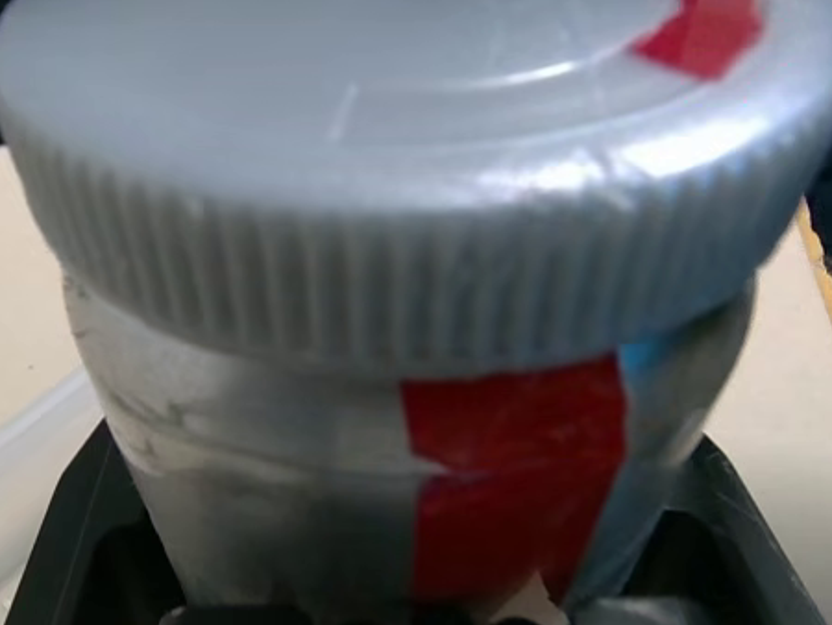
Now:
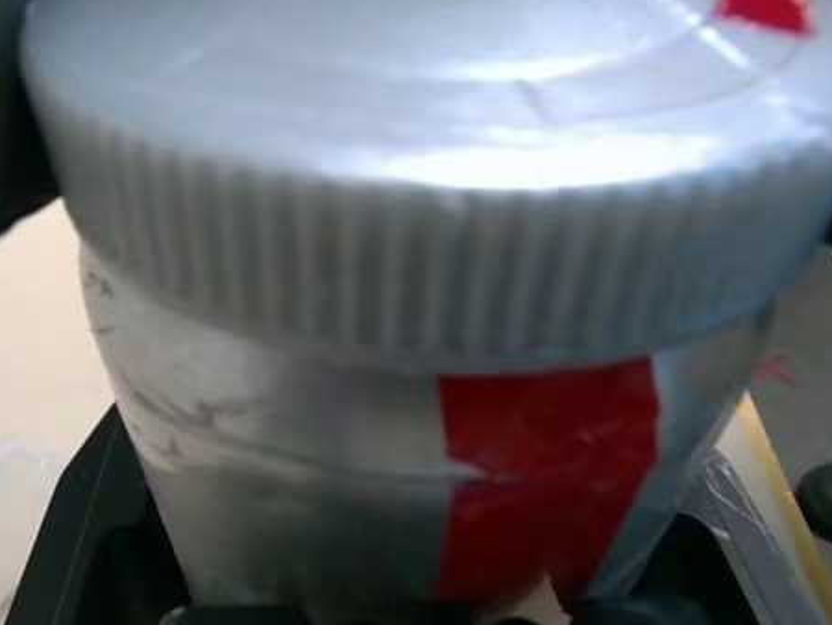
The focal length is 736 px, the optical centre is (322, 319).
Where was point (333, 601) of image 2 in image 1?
on the gripper
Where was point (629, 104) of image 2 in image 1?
moved
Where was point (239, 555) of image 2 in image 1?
on the gripper
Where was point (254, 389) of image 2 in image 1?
moved
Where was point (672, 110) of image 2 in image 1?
moved
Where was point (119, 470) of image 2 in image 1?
on the gripper
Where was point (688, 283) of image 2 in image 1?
on the gripper
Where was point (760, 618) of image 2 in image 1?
on the gripper
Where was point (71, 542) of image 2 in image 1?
on the gripper
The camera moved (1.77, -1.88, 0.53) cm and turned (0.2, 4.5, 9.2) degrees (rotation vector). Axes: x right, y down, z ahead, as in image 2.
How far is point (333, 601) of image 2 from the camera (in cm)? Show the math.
Match in image 1: it moves with the camera, so can't triangulate
Estimated depth ≈ 6.8 cm
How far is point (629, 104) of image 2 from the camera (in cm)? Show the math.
Match in image 1: it moved, so can't triangulate
Estimated depth ≈ 4.5 cm
